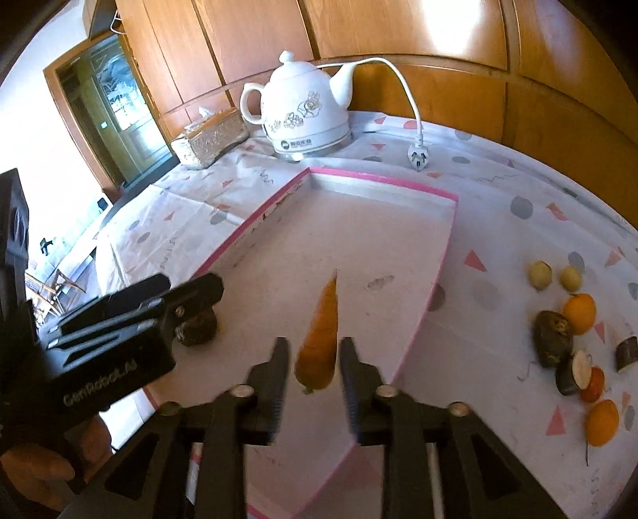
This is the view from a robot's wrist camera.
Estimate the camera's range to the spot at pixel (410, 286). Approx. 18.5 centimetres.
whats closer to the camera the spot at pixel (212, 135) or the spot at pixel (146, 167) The spot at pixel (212, 135).
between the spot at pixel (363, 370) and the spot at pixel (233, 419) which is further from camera The spot at pixel (363, 370).
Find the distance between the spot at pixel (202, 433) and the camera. Approx. 6.1 centimetres.
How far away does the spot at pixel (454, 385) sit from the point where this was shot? Approx. 13.4 centimetres.
